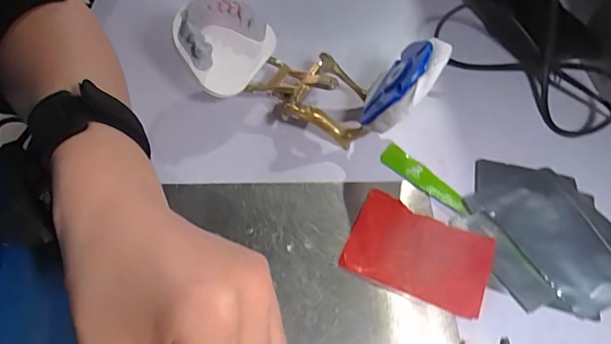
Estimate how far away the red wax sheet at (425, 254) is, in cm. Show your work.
Edge pixels: (352, 225), (487, 284)
Real size ≈ 8.9 cm
Size in pixels = √((487 - 352)² + (284 - 225)²) = 147 px
Focal length ≈ 430 px
Depth = focal length · real size / size in pixels = 430 · 8.9 / 147 = 26.0 cm
